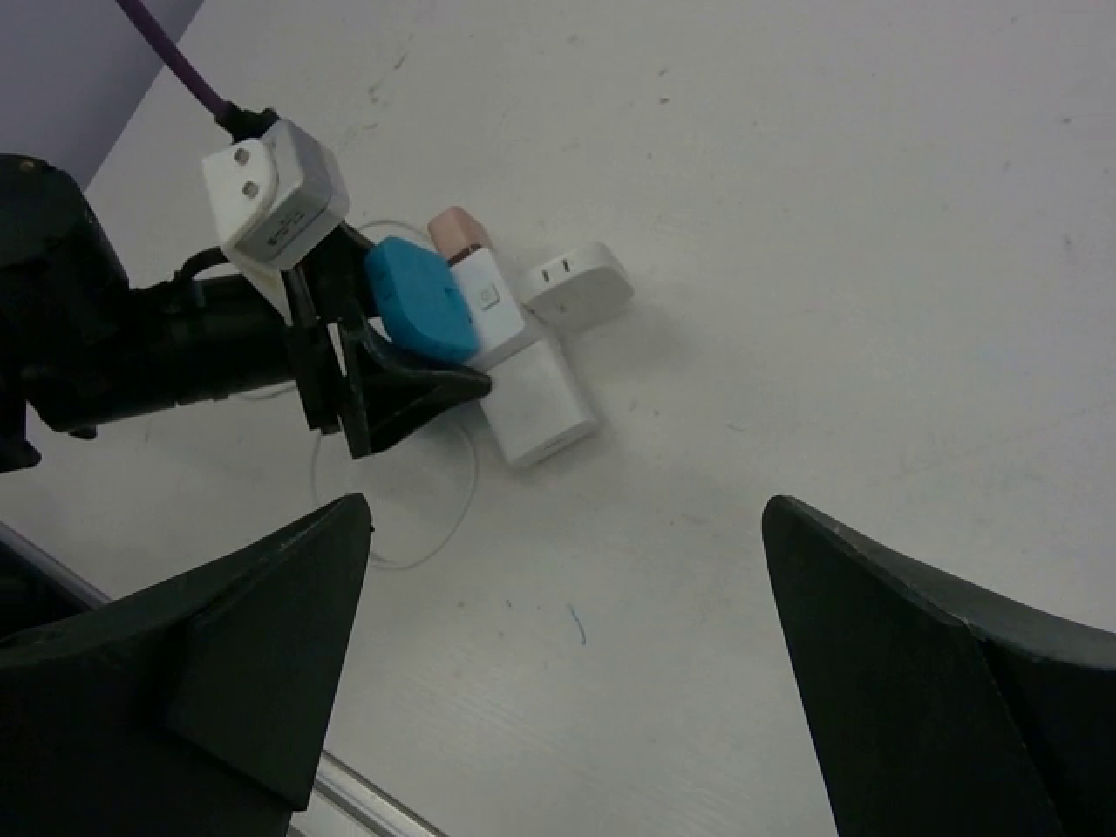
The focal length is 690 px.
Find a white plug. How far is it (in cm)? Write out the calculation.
Location: (579, 288)
Endpoints: (532, 311), (623, 269)
Span in pixels = sqrt((623 - 532)**2 + (311 - 269)**2) = 100 px
Real span ~ 5.9 cm
Distance = focal length * real span / span in pixels = 690 * 5.9 / 100 = 40.7 cm
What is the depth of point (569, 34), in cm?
53.9
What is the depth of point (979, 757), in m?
0.071
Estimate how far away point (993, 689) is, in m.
0.068
